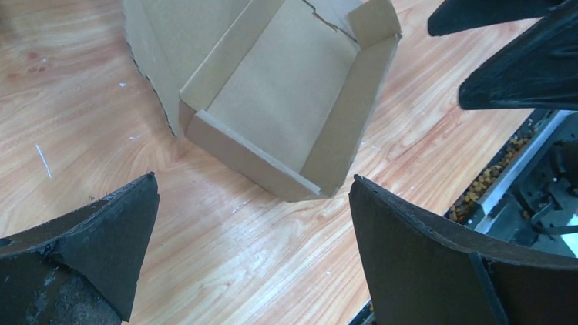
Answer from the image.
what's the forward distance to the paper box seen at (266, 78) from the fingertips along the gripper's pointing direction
5.5 inches

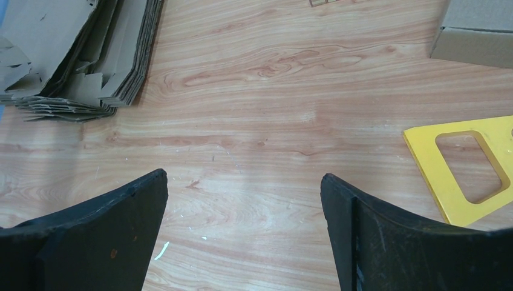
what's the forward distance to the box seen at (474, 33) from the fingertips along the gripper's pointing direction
5.1 inches

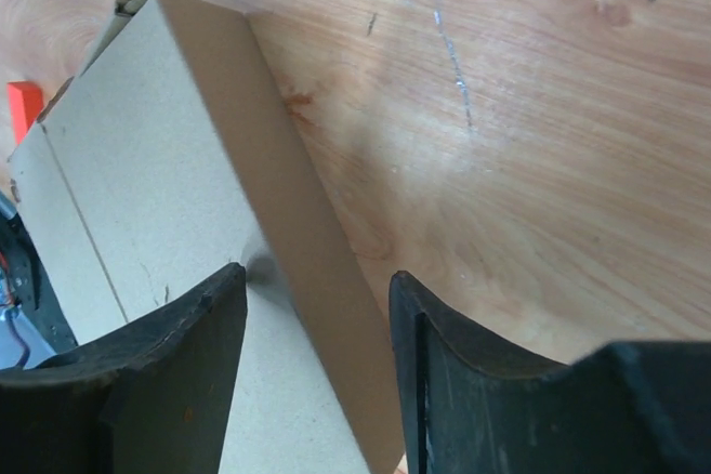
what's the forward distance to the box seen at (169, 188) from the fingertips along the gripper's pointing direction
1.2 inches

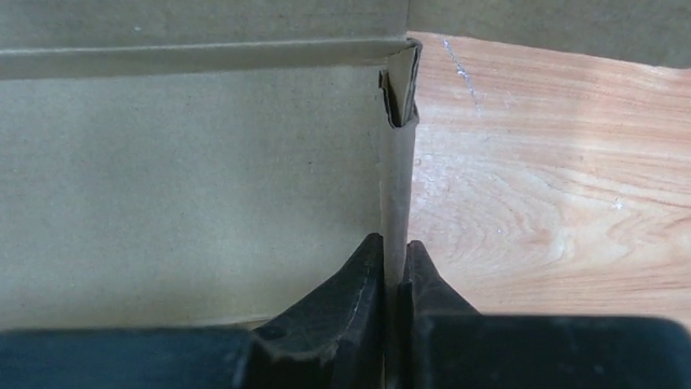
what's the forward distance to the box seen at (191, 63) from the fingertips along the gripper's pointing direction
1.5 inches

